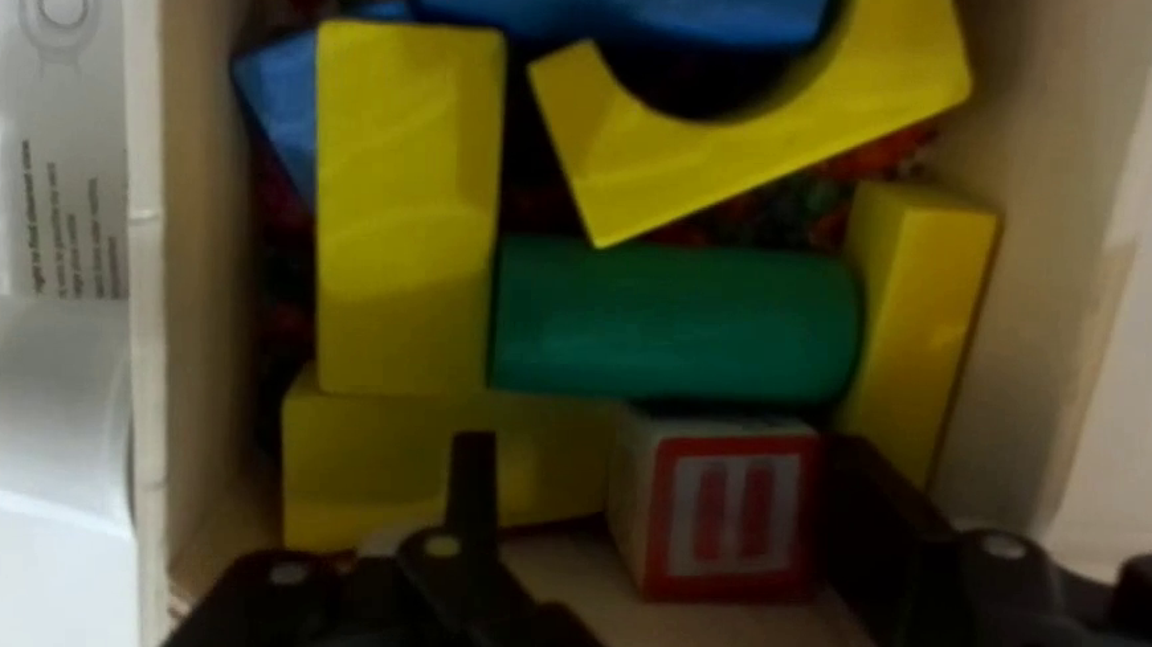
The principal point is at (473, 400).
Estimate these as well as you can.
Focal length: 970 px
- position of the yellow arch wrt camera, x right, y up, z forward, units centimeters?
= (3.7, 3.5, 14.6)
- Where would the white roll be in the camera's coordinate system (x right, y up, z forward)? Give x, y, z in centimeters.
= (-7.7, -0.1, 16.3)
- how far is the green cylinder from the camera along each axis (x right, y up, z forward)? give three numbers in centimeters.
= (3.2, 1.2, 15.6)
